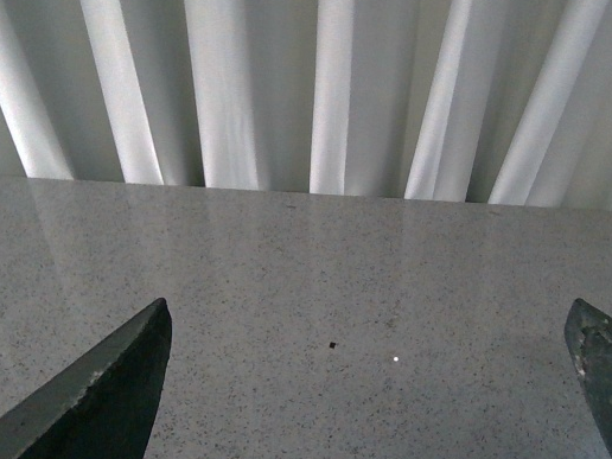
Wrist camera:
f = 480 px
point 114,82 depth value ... 60.2 centimeters
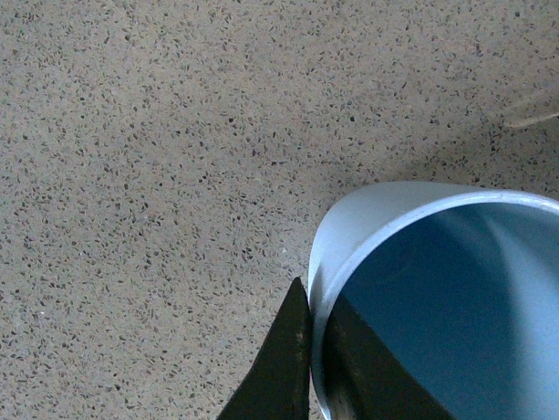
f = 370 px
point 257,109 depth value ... 19.5 centimeters
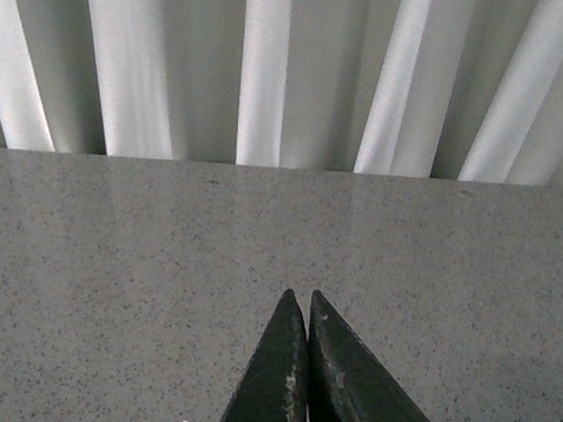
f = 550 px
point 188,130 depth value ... 63.1 centimeters
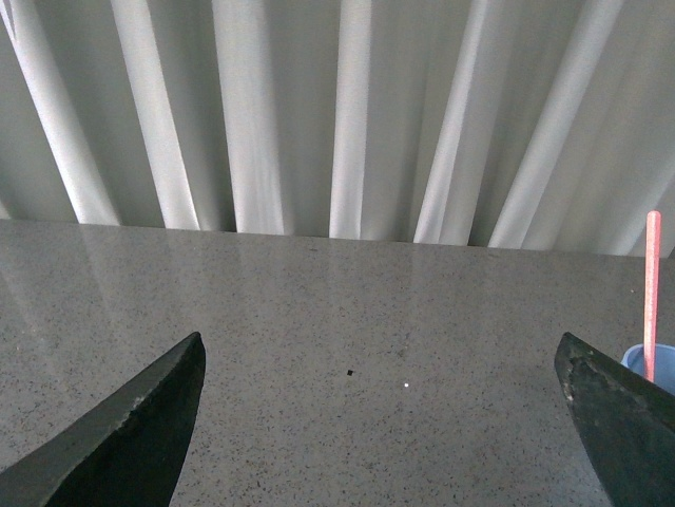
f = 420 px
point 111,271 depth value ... 58.5 centimeters
